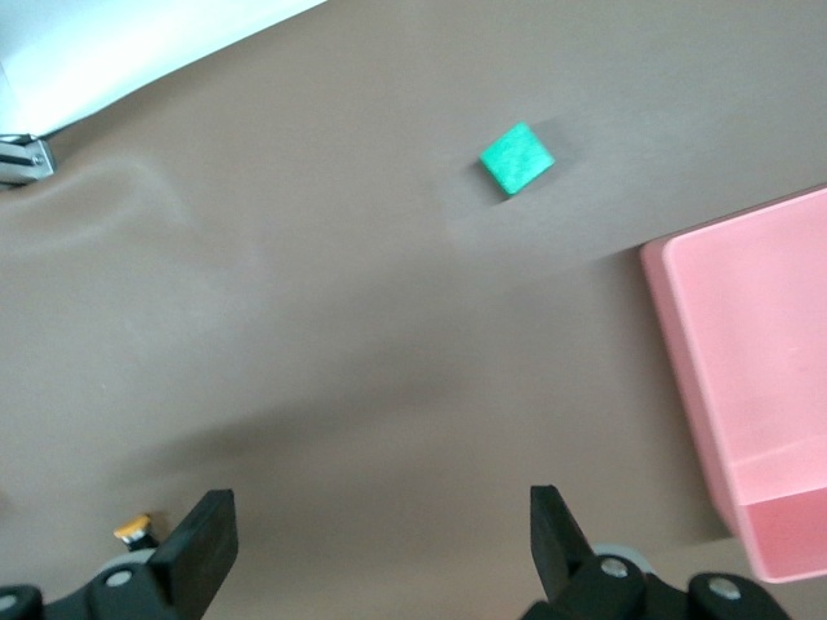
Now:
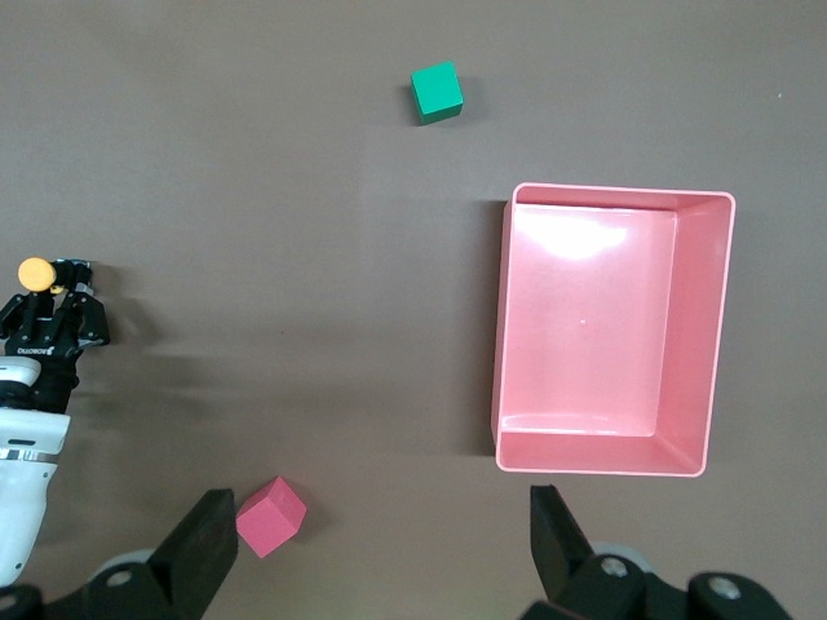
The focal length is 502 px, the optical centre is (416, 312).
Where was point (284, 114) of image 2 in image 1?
[355, 247]
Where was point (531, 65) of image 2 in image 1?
[614, 74]
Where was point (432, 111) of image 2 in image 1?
[520, 185]
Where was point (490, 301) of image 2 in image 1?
[663, 365]
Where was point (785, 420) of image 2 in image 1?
out of view
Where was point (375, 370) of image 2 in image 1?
[554, 483]
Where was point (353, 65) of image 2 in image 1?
[407, 165]
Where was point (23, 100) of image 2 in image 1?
[112, 333]
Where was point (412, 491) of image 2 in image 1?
hidden
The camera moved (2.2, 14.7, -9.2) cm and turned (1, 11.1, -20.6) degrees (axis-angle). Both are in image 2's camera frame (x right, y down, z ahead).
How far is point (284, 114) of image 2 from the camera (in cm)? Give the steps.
Same point in image 1: (355, 247)
Lens distortion: small
Without the rotation = (355, 247) rotated by (-1, -11.1, 20.6) degrees = (282, 218)
Parallax in y = 218 - 114 = 104 px
Pixels from centre = 218 - 312 = -94 px
Depth = (focal length × move down - pixels from centre × move ahead) / parallax = (502 × 14.7 - (-94) × (-9.2)) / 104 = (7379.4 - 864.8) / 104 = 6514.6 / 104 = 62.6 cm
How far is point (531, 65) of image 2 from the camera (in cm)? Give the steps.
Same point in image 1: (614, 74)
Lens distortion: small
Without the rotation = (614, 74) rotated by (-1, -11.1, 20.6) degrees = (572, 162)
Parallax in y = 162 - 65 = 97 px
Pixels from centre = 162 - 312 = -150 px
Depth = (focal length × move down - pixels from centre × move ahead) / parallax = (502 × 14.7 - (-150) × (-9.2)) / 97 = (7379.4 - 1380) / 97 = 5999.4 / 97 = 61.8 cm
